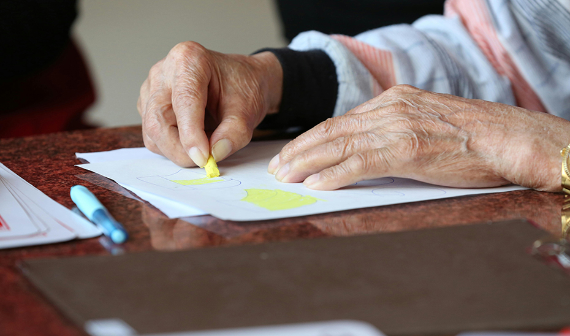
width (the black sleeve cuff) - 7.4 centimeters
far object the paper with pencil outline near (265, 181) vs the black sleeve cuff - the black sleeve cuff
depth to the blue pen - 45.4 centimeters
estimated 3D distance, the blue pen near (97, 214) to the black sleeve cuff near (304, 89) - 29.5 centimeters
required jaw opening for the blue pen - 1.2 centimeters
true length of the paper with pencil outline near (265, 181) - 30.8 centimeters
